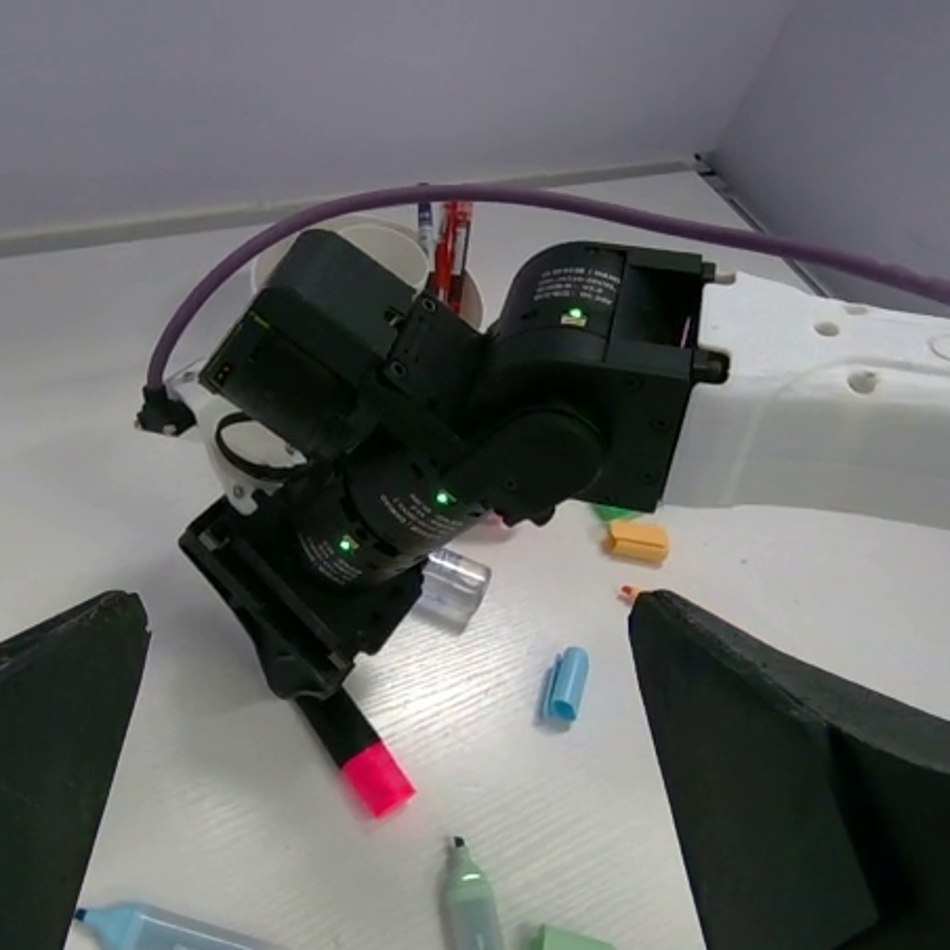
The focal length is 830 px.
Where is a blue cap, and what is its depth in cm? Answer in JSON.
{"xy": [566, 686], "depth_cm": 47.2}
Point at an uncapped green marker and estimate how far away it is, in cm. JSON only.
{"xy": [476, 936], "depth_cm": 39.0}
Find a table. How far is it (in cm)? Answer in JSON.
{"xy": [244, 820], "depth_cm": 40.6}
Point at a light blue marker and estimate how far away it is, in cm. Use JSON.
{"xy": [181, 946], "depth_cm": 36.1}
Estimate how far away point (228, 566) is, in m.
0.372
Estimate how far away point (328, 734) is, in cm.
42.6
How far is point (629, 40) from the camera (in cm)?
75.3
